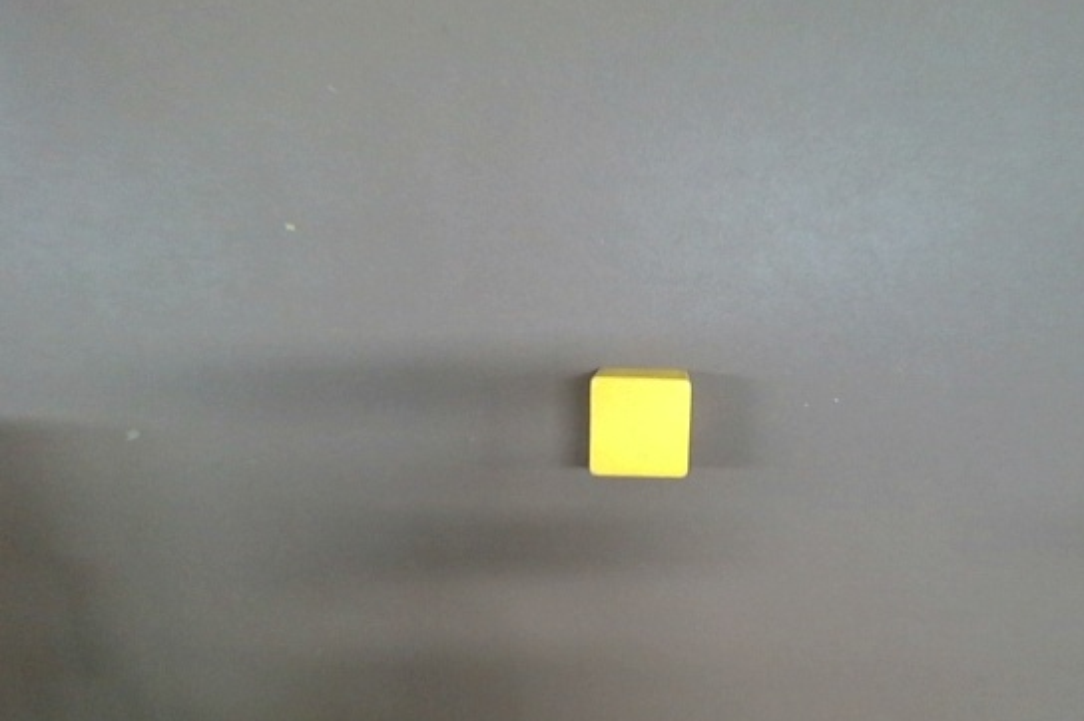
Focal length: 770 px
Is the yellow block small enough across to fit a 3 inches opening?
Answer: Yes
